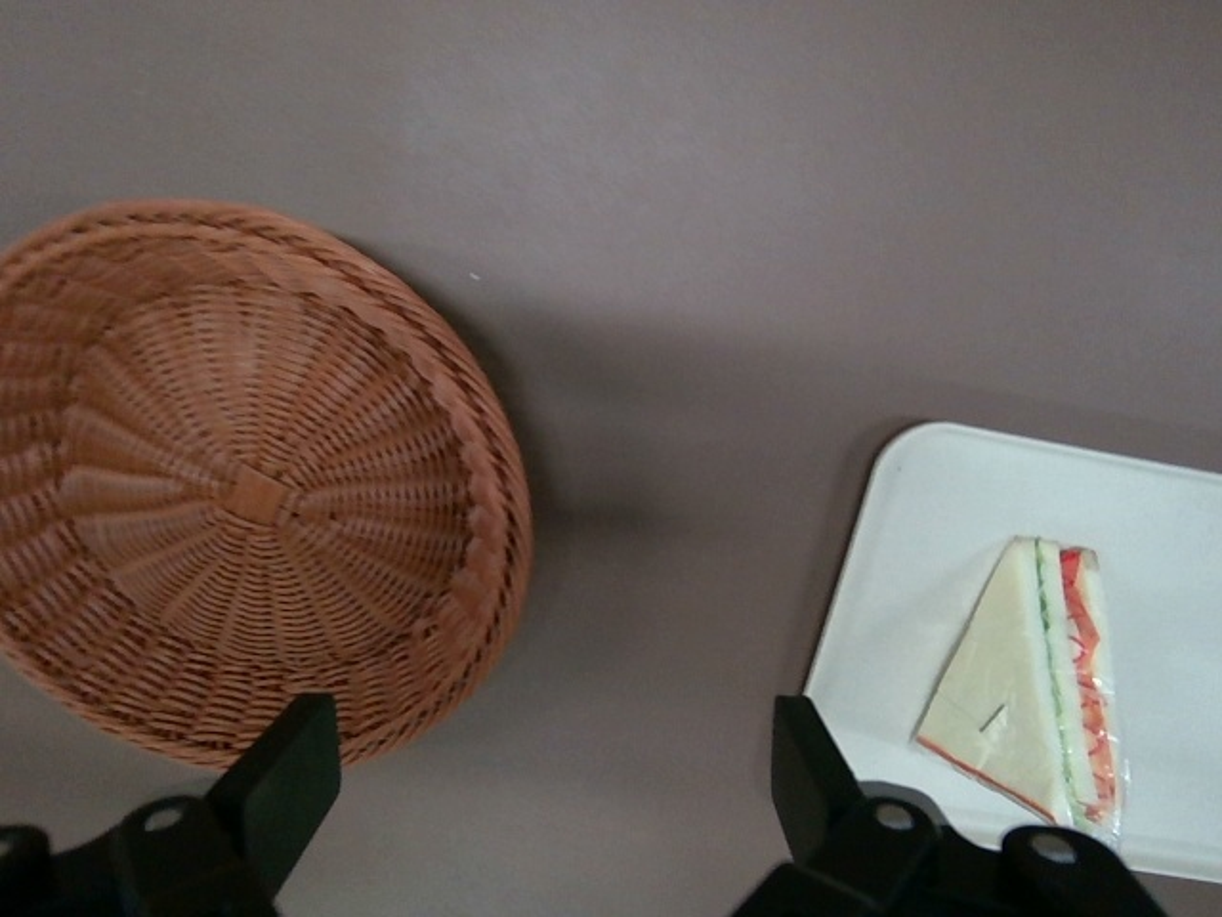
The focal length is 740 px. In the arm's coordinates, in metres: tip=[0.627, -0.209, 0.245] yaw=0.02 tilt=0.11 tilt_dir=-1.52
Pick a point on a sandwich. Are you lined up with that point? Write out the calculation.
Sandwich: pixel (1032, 679)
Where the gripper would land: (589, 440)
Offset right in the picture ≈ 0.226 m
Offset up in the picture ≈ -0.115 m
Picture right, in the arm's axes = (cos(yaw), sin(yaw)) = (cos(0.02), sin(0.02)) = (1.000, 0.020)
Picture up, in the arm's axes = (-sin(yaw), cos(yaw)) = (-0.020, 1.000)
Move = offset right × picture right + offset up × picture up = 0.226 × (1.000, 0.020) + (-0.115) × (-0.020, 1.000) = (0.228, -0.110) m
New position = tip + move = (0.627, -0.209) + (0.228, -0.110) = (0.855, -0.319) m
Length of the move = √(0.228² + (-0.110)²) = 0.253 m
Lined up (within 0.02 m)? 0.253 ≥ 0.02, so no
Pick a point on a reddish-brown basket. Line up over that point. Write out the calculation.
Reddish-brown basket: pixel (230, 478)
Where the gripper would land: (589, 440)
Offset right in the picture ≈ -0.191 m
Offset up in the picture ≈ -0.015 m
Picture right, in the arm's axes = (cos(yaw), sin(yaw)) = (cos(0.02), sin(0.02)) = (1.000, 0.020)
Picture up, in the arm's axes = (-sin(yaw), cos(yaw)) = (-0.020, 1.000)
Move = offset right × picture right + offset up × picture up = -0.191 × (1.000, 0.020) + (-0.015) × (-0.020, 1.000) = (-0.191, -0.019) m
New position = tip + move = (0.627, -0.209) + (-0.191, -0.019) = (0.436, -0.228) m
Length of the move = √((-0.191)² + (-0.019)²) = 0.192 m
Lined up before the move (within 0.02 m)? 0.192 ≥ 0.02, so no
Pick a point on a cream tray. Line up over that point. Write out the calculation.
Cream tray: pixel (1148, 516)
Where the gripper would land: (589, 440)
Offset right in the picture ≈ 0.313 m
Offset up in the picture ≈ -0.047 m
Picture right, in the arm's axes = (cos(yaw), sin(yaw)) = (cos(0.02), sin(0.02)) = (1.000, 0.020)
Picture up, in the arm's axes = (-sin(yaw), cos(yaw)) = (-0.020, 1.000)
Move = offset right × picture right + offset up × picture up = 0.313 × (1.000, 0.020) + (-0.047) × (-0.020, 1.000) = (0.314, -0.041) m
New position = tip + move = (0.627, -0.209) + (0.314, -0.041) = (0.941, -0.250) m
Length of the move = √(0.314² + (-0.041)²) = 0.317 m
Lined up before the move (within 0.02 m)? 0.317 ≥ 0.02, so no
